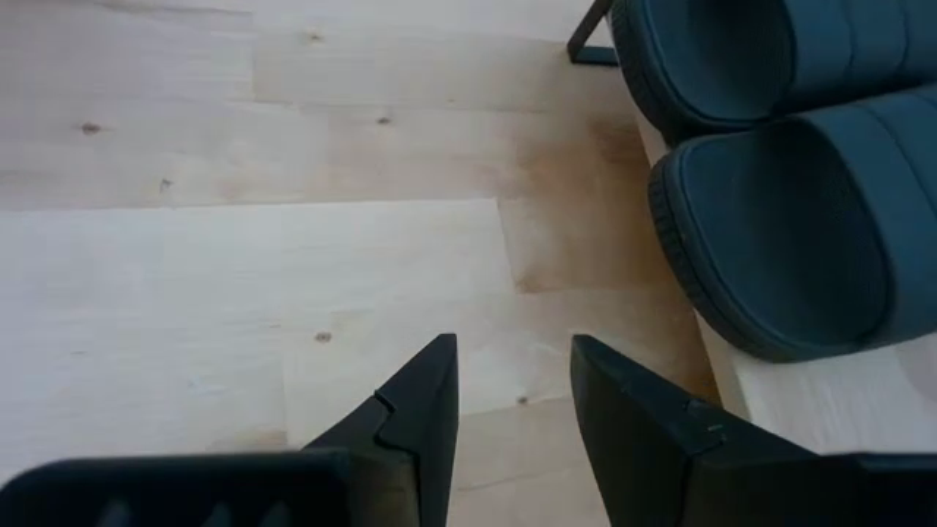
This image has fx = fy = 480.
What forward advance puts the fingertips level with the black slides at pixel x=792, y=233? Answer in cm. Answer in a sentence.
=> To be level with the black slides at pixel x=792, y=233, the gripper must still advance 7.1 centimeters.
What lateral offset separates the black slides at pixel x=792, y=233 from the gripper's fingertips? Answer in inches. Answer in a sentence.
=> The lateral move that lines the hand up with the black slides at pixel x=792, y=233 is 4.2 inches right.
